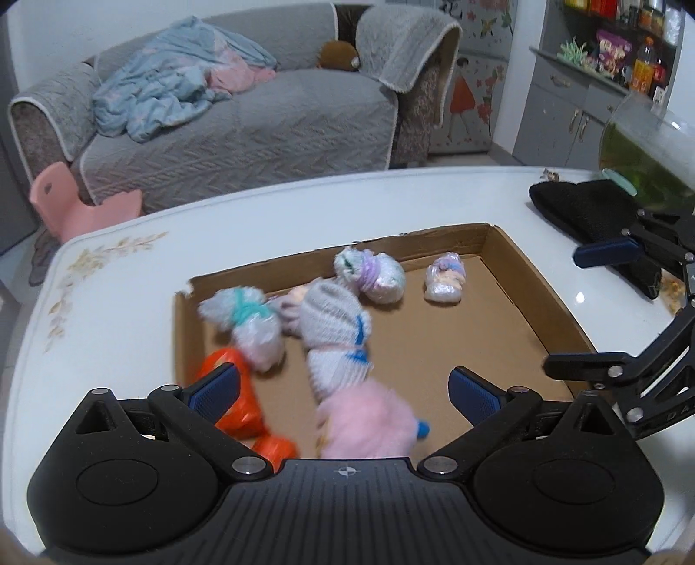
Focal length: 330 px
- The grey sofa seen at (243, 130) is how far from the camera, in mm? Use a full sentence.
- The camera sees the grey sofa seen at (243, 130) at a depth of 919 millimetres.
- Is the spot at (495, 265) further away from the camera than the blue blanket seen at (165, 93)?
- no
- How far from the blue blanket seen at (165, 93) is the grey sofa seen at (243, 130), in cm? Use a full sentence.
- The direct distance between the grey sofa seen at (243, 130) and the blue blanket seen at (165, 93) works out to 34.1 centimetres.
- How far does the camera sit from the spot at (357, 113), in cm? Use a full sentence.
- The distance between the lens and the spot at (357, 113) is 100.0 centimetres.
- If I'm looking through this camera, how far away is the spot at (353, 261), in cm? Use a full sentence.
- The spot at (353, 261) appears at a camera distance of 28.0 centimetres.
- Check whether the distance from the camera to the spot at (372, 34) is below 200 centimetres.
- yes
